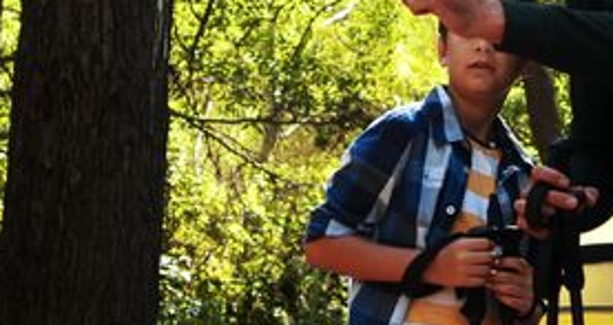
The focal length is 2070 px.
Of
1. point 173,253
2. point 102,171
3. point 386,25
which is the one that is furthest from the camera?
point 386,25

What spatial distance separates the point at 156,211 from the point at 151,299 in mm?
341

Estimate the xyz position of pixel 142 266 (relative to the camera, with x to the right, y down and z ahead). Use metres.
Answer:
(-0.63, 0.40, 7.99)

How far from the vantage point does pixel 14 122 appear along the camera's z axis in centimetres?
808

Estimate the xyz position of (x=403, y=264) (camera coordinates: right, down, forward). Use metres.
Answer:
(0.18, 0.19, 3.79)

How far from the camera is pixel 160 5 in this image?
8.00 meters

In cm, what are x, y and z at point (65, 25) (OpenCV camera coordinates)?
(-91, -52, 788)

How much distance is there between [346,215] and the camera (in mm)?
3937

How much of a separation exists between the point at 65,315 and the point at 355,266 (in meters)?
4.16

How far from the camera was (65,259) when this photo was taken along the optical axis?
7.89 m

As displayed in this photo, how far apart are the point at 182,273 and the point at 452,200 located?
967 centimetres

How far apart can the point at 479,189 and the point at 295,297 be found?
8.83m

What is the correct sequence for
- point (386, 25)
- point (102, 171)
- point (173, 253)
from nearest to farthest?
point (102, 171), point (173, 253), point (386, 25)

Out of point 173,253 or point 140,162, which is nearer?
point 140,162

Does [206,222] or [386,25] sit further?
[386,25]

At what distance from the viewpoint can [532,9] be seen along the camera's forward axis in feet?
9.37

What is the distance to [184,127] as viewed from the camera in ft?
58.3

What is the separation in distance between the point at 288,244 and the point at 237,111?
2551 mm

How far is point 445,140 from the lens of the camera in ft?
13.0

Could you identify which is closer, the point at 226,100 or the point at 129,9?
the point at 129,9

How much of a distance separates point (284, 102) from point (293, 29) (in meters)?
7.98

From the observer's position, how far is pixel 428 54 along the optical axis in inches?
1293

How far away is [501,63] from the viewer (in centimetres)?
397
